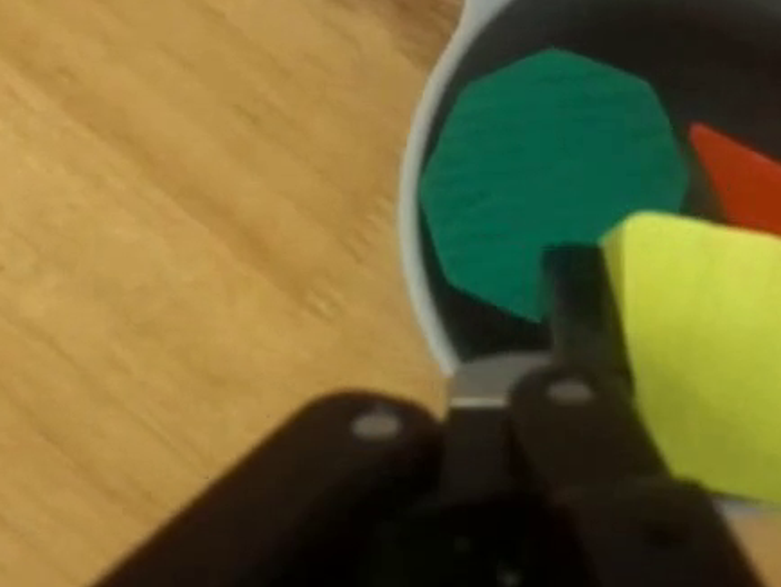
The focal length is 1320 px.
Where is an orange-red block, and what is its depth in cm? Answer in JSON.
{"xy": [776, 200], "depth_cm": 21.0}
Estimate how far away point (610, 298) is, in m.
0.150
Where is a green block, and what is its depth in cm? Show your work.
Position in the image: (551, 161)
Edge pixels: (435, 255), (648, 87)
Apparent size = √((648 - 435)² + (255 - 87)²) = 271 px
True size ≈ 3.9 cm
Distance from the camera = focal length × true size / apparent size = 1320 × 3.9 / 271 = 19.0 cm
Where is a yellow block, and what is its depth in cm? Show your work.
Position in the image: (751, 308)
Edge pixels: (744, 230), (750, 497)
Apparent size = √((750 - 744)² + (497 - 230)²) = 267 px
True size ≈ 2.9 cm
Distance from the camera = focal length × true size / apparent size = 1320 × 2.9 / 267 = 14.3 cm
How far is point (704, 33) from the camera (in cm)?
22.4
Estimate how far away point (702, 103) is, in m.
0.239
